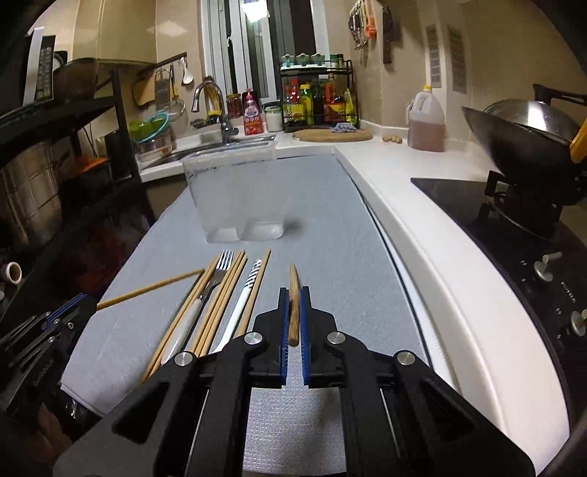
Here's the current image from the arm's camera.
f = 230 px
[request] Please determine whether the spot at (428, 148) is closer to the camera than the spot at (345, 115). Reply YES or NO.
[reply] YES
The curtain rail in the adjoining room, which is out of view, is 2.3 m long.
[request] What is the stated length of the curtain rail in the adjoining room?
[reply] The curtain rail is stated to be 2.3 m long.
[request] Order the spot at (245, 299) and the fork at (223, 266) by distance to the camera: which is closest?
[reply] the spot at (245, 299)
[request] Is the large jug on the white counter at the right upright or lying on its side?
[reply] It is upright.
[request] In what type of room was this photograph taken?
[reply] Kitchen
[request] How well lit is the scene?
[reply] The scene is brightly and clearly lit.
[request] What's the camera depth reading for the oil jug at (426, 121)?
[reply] ~60.6 cm
